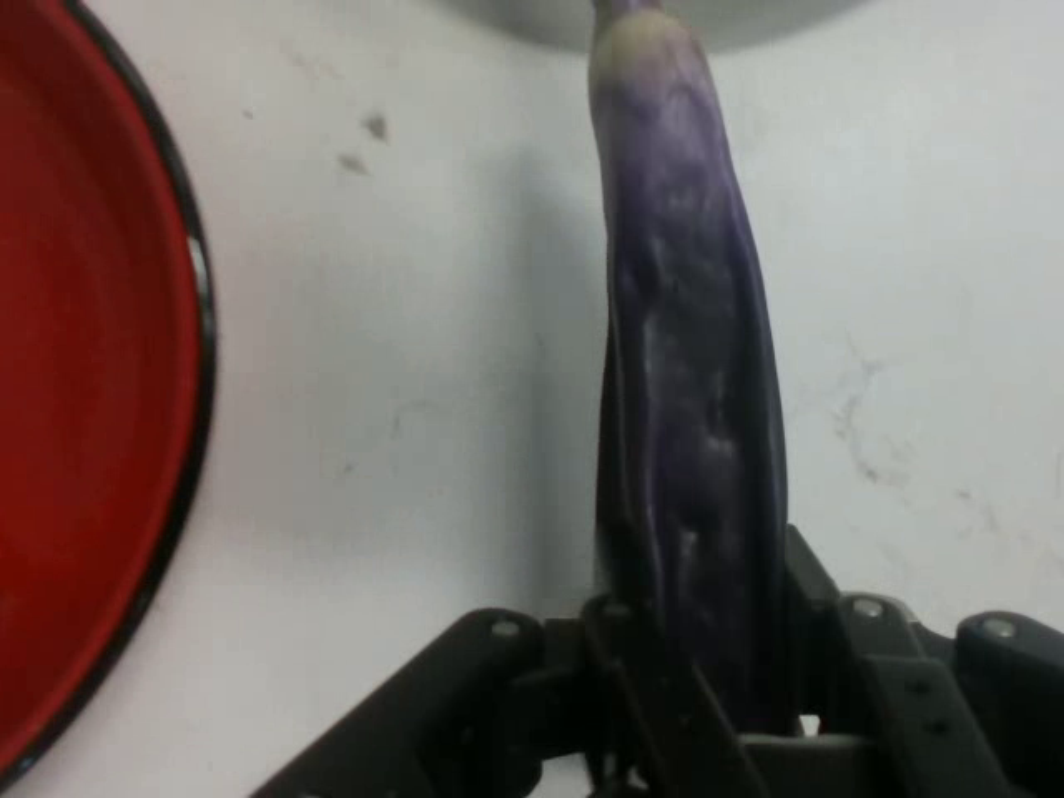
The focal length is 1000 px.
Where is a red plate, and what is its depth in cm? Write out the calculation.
Pixel: (85, 383)
Opposite edges: (108, 35), (108, 672)
Size in the image = 672 - 35 = 637 px
True size ≈ 14.8 cm
Depth = focal length · true size / size in the image = 1000 · 14.8 / 637 = 23.2 cm
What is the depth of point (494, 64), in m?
0.266
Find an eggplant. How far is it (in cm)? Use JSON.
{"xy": [690, 418], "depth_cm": 16.1}
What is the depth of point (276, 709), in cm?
24.9
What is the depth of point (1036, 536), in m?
0.255
